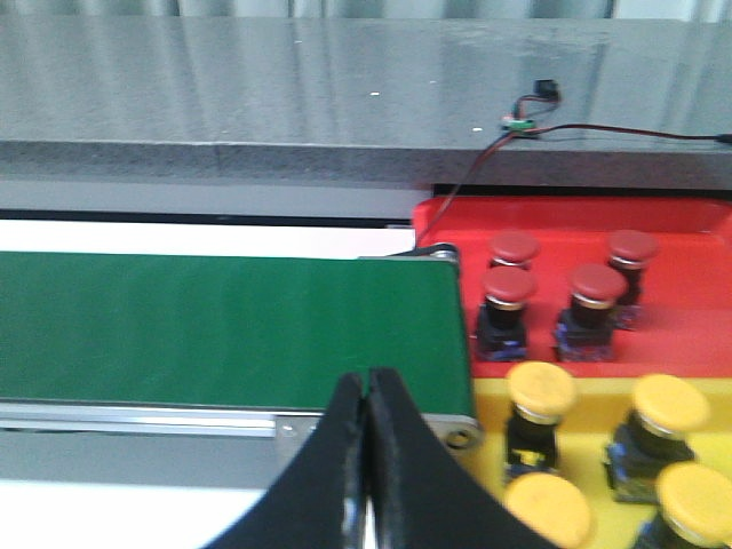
Question: Calculate the distance from the surface at (543, 350) to the surface at (519, 87). Answer in cm.
Answer: 38.0 centimeters.

Question: Calculate the distance from the surface at (681, 400) to the surface at (299, 249). Answer in cm.
Answer: 36.7 centimeters.

Question: Calculate the distance from the surface at (528, 129) to the surface at (52, 113). Answer in cm.
Answer: 51.1 centimeters.

Question: Checking: how far is the surface at (528, 129) from my camera right now (cm)?
Answer: 55.2 centimeters.

Question: Determine whether the surface at (299, 249) is positioned at a distance of less than 95 centimeters from the camera.
Answer: Yes.

Question: Estimate the camera's range to the surface at (52, 113). Answer in cm.
Answer: 62.6 centimeters.

Question: how much behind the surface at (681, 400) is the surface at (519, 87)
Answer in cm.
Answer: 39.2 centimeters.

Question: Check the photo: how much farther is the surface at (543, 350) than the surface at (40, 375) (cm)?
Answer: 11.2 centimeters.

